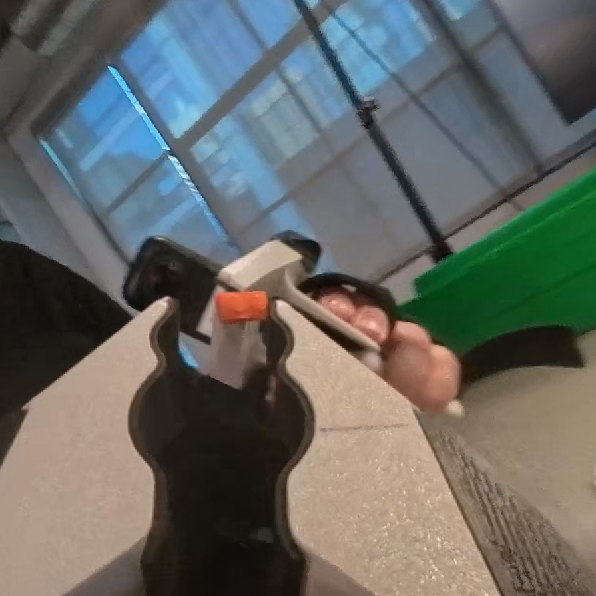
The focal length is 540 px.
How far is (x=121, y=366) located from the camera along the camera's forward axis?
3.97 inches

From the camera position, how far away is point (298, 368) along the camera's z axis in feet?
0.34

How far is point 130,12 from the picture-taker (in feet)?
10.31

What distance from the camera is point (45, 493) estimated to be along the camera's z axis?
72 mm

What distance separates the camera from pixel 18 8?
2414mm

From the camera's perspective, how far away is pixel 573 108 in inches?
58.49

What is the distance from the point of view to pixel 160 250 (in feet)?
0.98
